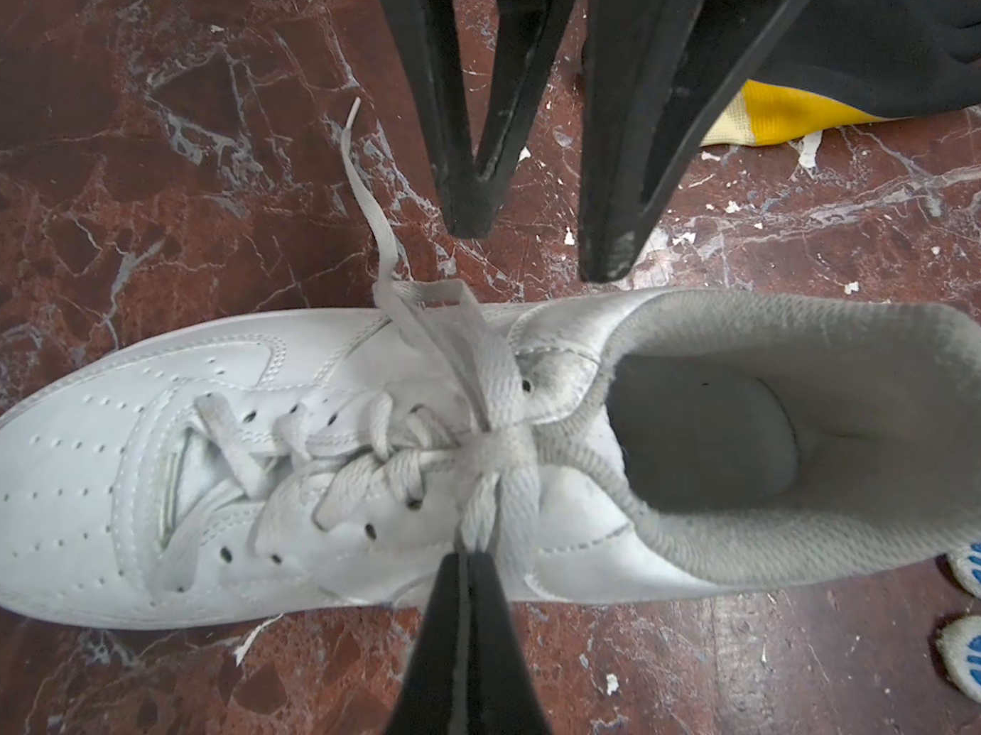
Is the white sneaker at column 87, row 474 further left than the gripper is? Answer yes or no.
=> yes
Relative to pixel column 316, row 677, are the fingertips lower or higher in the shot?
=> The fingertips are higher in the shot.
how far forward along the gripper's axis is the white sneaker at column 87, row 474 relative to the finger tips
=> 3.8cm from the fingertips.
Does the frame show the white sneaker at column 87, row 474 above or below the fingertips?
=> The white sneaker at column 87, row 474 appears above the fingertips in the frame.
